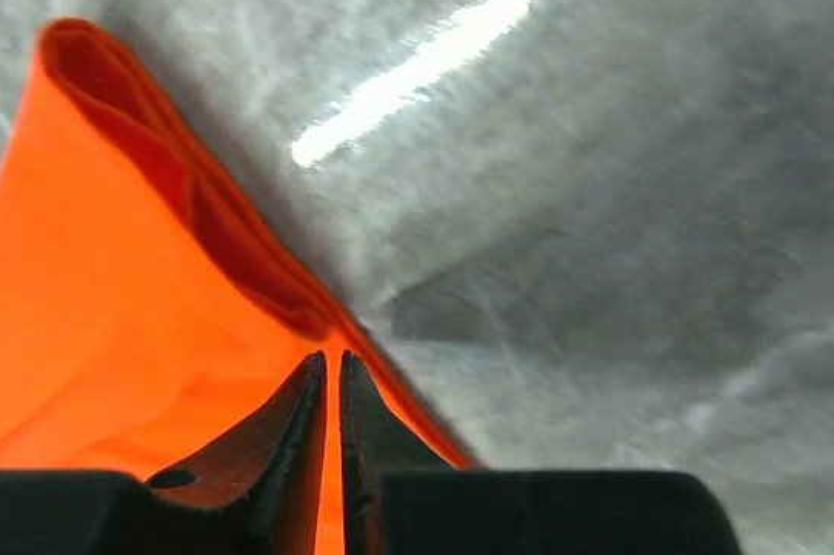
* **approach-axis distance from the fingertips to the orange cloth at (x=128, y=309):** 3.9 centimetres
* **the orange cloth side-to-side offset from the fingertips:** Left: 6.8 centimetres
